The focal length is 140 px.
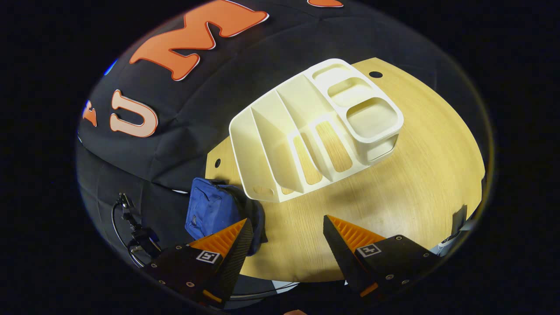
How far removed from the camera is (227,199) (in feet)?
1.12

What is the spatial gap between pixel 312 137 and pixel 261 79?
11.03 inches

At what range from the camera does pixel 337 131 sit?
1.177 ft

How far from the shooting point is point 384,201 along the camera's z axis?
0.23 metres

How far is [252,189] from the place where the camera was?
32.6 centimetres

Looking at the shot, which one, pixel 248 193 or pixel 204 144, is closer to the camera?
pixel 248 193

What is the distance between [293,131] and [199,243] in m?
0.42

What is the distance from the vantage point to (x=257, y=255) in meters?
0.35

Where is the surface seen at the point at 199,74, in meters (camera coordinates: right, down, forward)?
(-0.247, -0.298, 0.291)

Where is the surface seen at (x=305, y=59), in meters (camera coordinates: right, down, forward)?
(0.083, -0.386, 0.344)

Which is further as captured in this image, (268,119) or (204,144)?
(204,144)

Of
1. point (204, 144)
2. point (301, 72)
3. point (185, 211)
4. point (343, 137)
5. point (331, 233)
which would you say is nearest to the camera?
point (331, 233)

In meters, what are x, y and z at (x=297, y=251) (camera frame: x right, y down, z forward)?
(0.045, 0.271, 0.298)

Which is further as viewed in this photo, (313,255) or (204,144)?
(204,144)

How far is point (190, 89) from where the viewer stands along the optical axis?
0.33 m

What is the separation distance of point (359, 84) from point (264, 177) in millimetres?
352

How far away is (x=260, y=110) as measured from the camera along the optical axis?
1.143 feet

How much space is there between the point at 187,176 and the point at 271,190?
0.61m

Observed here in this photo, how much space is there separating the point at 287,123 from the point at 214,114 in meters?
0.32

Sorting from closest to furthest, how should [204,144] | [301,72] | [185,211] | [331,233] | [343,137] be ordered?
[331,233]
[301,72]
[343,137]
[204,144]
[185,211]

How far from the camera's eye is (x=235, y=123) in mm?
369

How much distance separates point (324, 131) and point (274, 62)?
0.979ft

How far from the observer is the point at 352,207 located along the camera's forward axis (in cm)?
27.2
